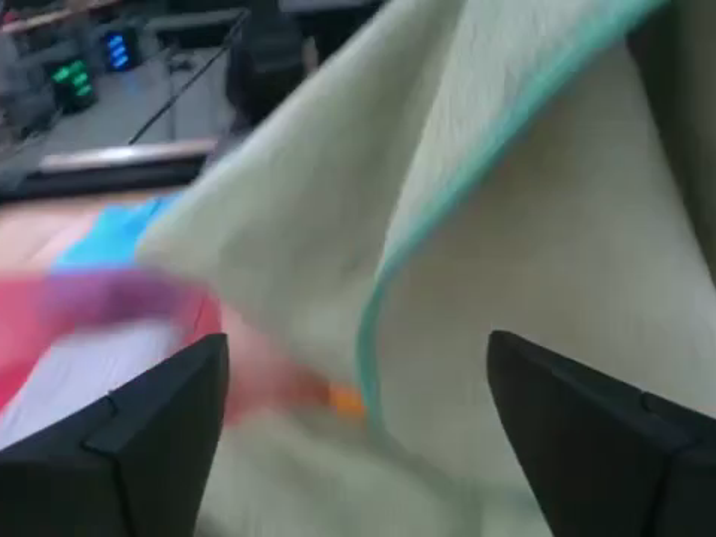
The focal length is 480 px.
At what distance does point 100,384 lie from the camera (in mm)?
270

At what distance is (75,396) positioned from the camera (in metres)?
0.265

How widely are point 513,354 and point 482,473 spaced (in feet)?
0.385

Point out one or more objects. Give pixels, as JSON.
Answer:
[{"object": "sage cloth", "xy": [509, 224]}]

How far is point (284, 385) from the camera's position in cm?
30.5

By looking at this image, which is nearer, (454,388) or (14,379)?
(454,388)

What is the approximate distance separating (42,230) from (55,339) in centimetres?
24.2

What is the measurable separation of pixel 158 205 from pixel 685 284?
393 millimetres

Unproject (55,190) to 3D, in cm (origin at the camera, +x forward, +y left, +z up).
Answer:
(57.8, 38.2, 9.9)

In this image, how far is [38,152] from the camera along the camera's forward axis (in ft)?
10.233

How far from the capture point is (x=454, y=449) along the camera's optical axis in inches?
7.61

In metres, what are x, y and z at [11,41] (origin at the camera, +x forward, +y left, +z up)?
(3.328, 2.552, 1.677)

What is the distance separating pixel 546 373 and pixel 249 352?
27.2 centimetres

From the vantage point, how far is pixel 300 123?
179 mm

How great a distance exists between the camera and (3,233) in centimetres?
52.1

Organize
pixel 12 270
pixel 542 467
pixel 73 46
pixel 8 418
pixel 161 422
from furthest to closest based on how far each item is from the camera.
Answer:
pixel 73 46 > pixel 12 270 > pixel 8 418 > pixel 542 467 > pixel 161 422

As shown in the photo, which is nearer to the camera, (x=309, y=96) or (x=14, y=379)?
(x=309, y=96)

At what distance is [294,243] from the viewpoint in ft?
0.624
